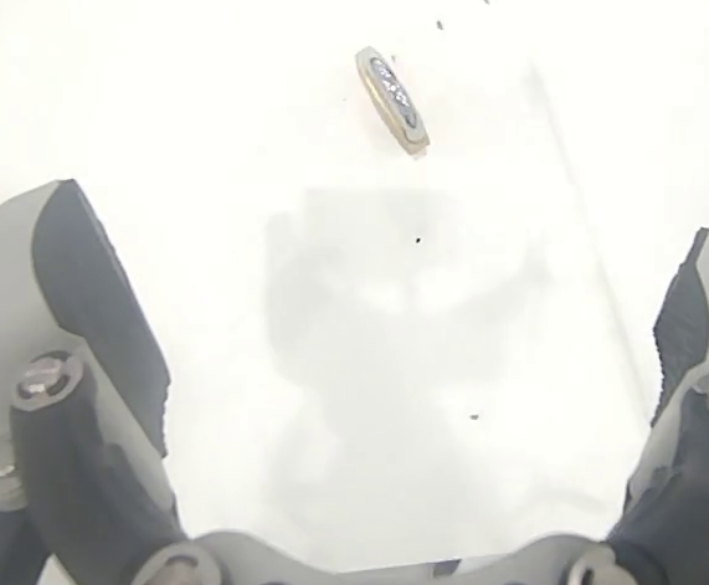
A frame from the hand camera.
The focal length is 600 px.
Question: Camera distance of the spot at pixel [327, 465]?
Answer: Approx. 27.1 centimetres

Question: Depth of the spot at pixel [635, 97] from the viewer?
Answer: Approx. 23.8 centimetres

Question: Let me check the distance from the spot at pixel [230, 209] to the spot at pixel [664, 222].
Answer: Approx. 18.8 centimetres

Question: How far is the spot at pixel [198, 261] from me, looking through this camera?
Answer: Approx. 25.6 centimetres

Question: Camera-to-spot at pixel [606, 488] range?
Answer: Approx. 27.1 centimetres

Question: So how far away from us is the spot at pixel [215, 345] in this picture?
Answer: Approx. 26.3 centimetres

Question: Give me the range from the camera to the spot at pixel [664, 222].
Answer: Approx. 24.8 centimetres

